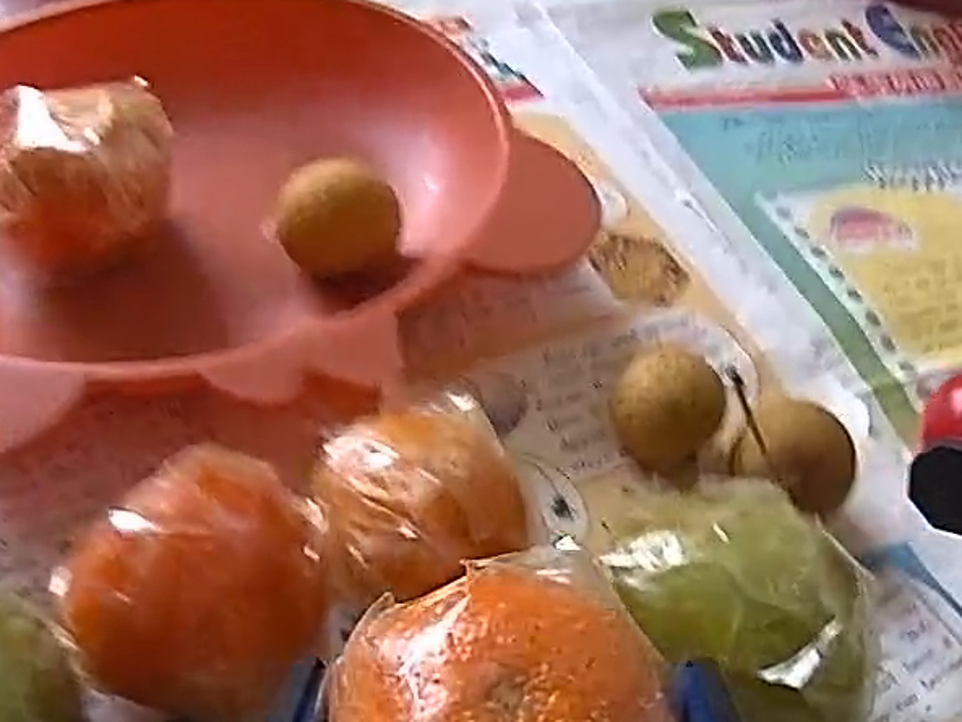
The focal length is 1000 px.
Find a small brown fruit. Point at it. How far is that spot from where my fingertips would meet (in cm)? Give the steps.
Where the fingertips would meet: pixel (496, 719), depth ~ 13.1 cm
Small brown fruit: pixel (341, 214), depth ~ 20.3 cm
Ahead = object depth - fingertip depth = 20.3 - 13.1 = 7.2 cm
Right of the fingertips ~ -3.2 cm
Down from the fingertips ~ -8.5 cm
Distance = sqrt(ahead**2 + right**2 + down**2) = sqrt(7.2**2 + (-3.2)**2 + (-8.5)**2) = 11.6 cm
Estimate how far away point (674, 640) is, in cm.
14.8
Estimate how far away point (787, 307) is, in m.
0.248
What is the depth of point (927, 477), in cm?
17.3
